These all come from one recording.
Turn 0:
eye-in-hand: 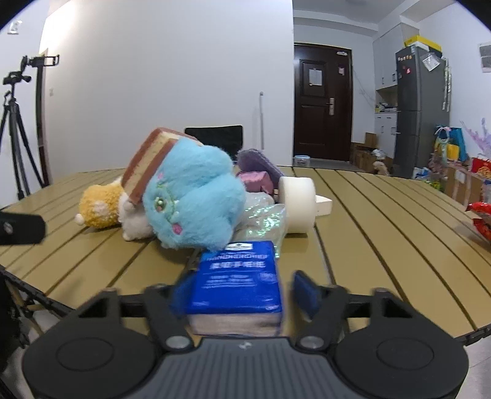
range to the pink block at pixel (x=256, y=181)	23.6 cm.
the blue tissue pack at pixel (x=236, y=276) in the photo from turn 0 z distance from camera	12.3 cm.
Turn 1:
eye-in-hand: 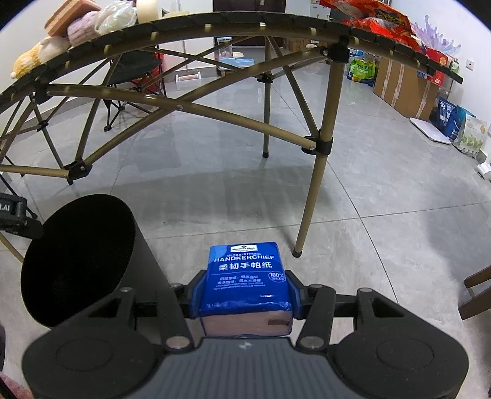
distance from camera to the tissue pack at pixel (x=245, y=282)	11.6 cm.
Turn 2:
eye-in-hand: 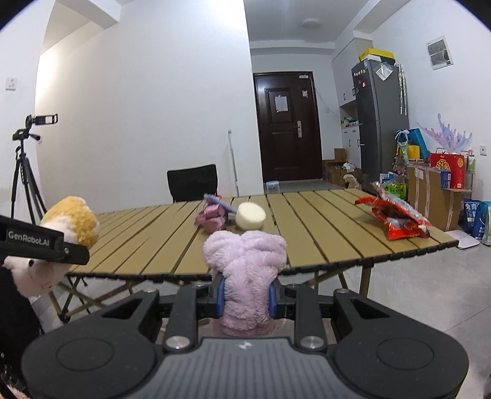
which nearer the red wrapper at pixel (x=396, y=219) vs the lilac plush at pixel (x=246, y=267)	The lilac plush.
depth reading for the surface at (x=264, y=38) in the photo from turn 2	325.0 cm.
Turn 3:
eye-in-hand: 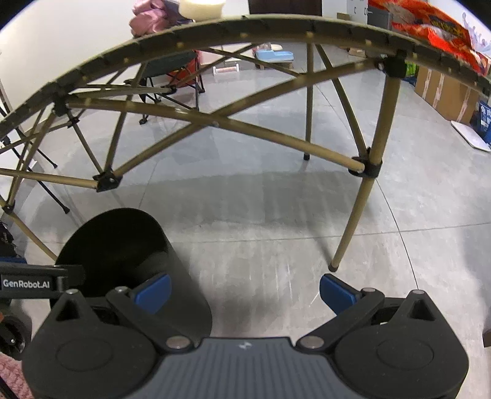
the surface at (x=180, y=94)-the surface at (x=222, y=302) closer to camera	The surface at (x=222, y=302).
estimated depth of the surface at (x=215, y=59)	147.7 cm.
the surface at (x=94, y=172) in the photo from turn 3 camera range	89.0 cm.
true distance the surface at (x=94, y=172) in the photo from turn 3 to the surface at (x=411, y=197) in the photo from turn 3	132.7 cm.
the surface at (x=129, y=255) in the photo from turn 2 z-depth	42.3 cm.
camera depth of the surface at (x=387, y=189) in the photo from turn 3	67.1 cm.
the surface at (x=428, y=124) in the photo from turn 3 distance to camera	97.4 cm.
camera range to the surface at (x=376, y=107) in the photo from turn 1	133.4 cm.
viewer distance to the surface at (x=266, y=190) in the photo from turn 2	216.3 cm.
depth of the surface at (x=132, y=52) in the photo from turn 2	165.5 cm.
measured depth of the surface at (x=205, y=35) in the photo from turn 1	18.6 cm.
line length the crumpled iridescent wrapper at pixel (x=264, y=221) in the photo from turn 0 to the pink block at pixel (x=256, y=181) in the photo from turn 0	6.3 cm.
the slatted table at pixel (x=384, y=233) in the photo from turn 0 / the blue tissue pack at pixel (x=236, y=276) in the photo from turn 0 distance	21.5 cm.
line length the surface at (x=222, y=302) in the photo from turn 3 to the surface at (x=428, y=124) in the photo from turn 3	149.0 cm.
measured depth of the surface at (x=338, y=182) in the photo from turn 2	360.5 cm.
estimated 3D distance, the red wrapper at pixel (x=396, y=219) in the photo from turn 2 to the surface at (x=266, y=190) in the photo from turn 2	181.9 cm.
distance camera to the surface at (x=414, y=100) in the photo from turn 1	120.1 cm.
